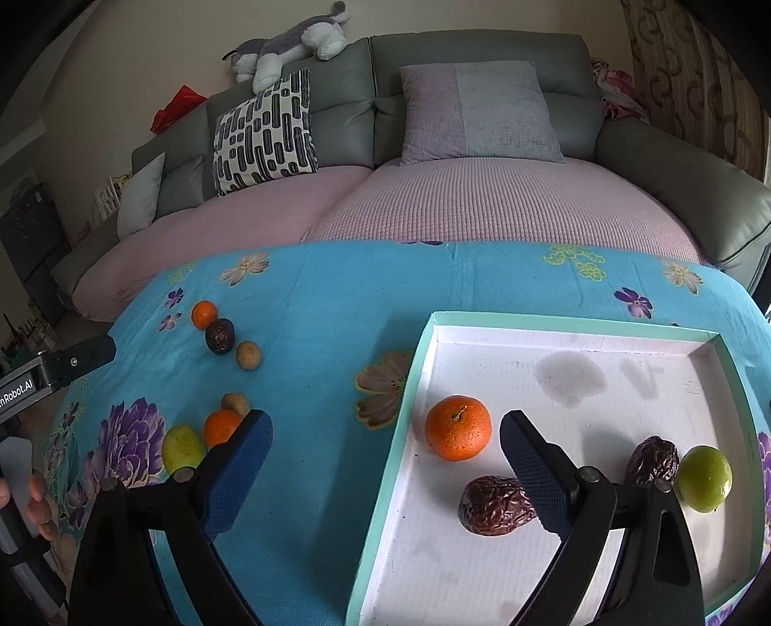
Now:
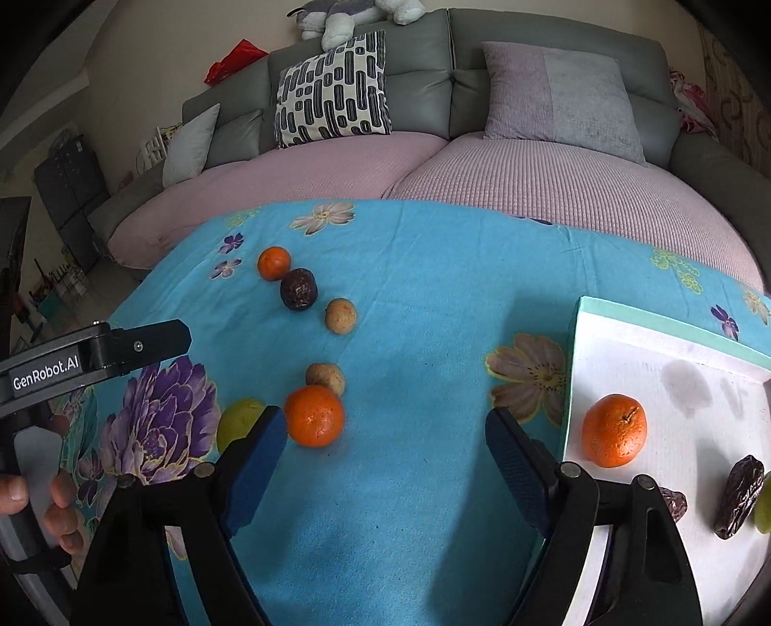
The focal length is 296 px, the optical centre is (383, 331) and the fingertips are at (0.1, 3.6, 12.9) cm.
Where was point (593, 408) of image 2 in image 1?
[432, 409]
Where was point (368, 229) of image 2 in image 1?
[277, 276]
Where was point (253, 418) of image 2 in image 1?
[184, 437]
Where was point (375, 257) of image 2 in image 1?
[279, 301]
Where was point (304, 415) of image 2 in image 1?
[215, 431]
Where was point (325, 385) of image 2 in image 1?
[232, 409]
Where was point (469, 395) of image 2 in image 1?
[340, 408]
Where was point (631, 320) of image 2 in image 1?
[492, 325]
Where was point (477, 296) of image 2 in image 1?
[356, 324]
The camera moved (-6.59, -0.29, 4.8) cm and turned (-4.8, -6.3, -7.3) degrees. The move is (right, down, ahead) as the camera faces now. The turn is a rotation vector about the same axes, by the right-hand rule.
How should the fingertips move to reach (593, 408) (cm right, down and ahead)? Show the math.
Match in image 1: (432, 409)
Lens distortion: too large to triangulate
Estimated depth ≈ 12.0 cm
Right of the camera ≈ 10.7 cm
Down from the camera ≈ 3.9 cm
From the fingertips = (right, down, depth) - fingertips = (10.7, 3.9, 12.0) - (0.1, 3.6, 12.9) = (10.6, 0.3, -0.9) cm
Between the fingers? no
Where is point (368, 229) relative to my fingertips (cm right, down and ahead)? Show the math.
Match in image 1: (277, 276)
Lens distortion: too large to triangulate
Estimated depth ≈ 30.6 cm
Right of the camera ≈ -1.7 cm
Down from the camera ≈ -11.0 cm
From the fingertips = (right, down, depth) - fingertips = (-1.7, -11.0, 30.6) - (0.1, 3.6, 12.9) = (-1.8, -14.6, 17.7) cm
Between the fingers? no
